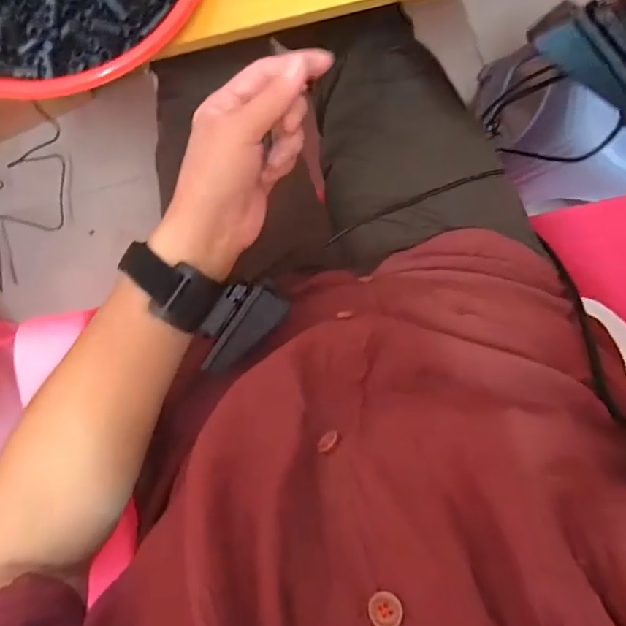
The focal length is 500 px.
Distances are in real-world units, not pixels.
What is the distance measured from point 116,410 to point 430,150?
14.00 inches

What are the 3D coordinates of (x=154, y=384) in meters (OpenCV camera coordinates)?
(-0.093, 0.040, 0.292)

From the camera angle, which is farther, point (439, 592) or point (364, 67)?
point (364, 67)

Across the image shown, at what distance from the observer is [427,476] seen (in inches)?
10.09

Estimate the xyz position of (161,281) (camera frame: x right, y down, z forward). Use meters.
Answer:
(-0.087, -0.018, 0.278)

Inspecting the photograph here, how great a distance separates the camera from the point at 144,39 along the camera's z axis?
1.000 ft

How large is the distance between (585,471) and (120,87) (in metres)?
0.832

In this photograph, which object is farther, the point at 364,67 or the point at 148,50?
the point at 364,67

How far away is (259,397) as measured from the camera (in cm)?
28.6

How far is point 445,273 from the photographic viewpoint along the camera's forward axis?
15.05 inches

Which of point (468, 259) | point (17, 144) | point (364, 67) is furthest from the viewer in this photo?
point (17, 144)

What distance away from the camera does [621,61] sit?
27.6 centimetres

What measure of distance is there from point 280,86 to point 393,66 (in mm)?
250

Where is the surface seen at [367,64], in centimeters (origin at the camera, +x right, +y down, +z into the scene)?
(5.4, -24.5, 47.5)

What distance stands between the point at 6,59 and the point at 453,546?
0.363 m

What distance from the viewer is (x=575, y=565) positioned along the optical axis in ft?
0.729

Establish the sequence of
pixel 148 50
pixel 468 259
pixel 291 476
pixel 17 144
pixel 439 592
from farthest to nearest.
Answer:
pixel 17 144 → pixel 468 259 → pixel 148 50 → pixel 291 476 → pixel 439 592

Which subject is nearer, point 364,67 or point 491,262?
point 491,262

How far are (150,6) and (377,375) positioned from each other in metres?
0.279

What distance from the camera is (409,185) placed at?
47.0cm

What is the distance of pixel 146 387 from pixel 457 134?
0.357 meters

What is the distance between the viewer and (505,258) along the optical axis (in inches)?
16.23

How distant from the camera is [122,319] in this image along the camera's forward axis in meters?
0.279
